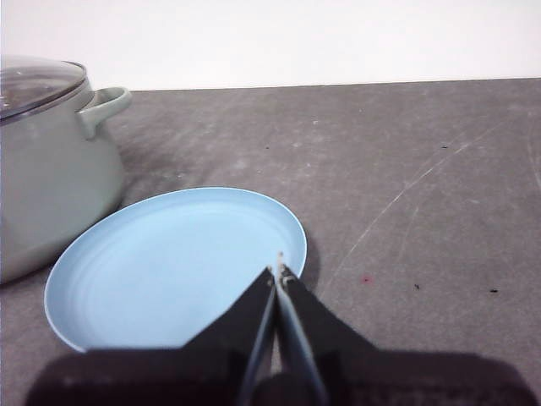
I need to line up with the plate @ (161, 268). How far sideways, in cm? Digits only. Count left as positive. 9.7
How far must the end effector move forward until its tips are level with the plate @ (161, 268), in cm? Digits only. 16.2
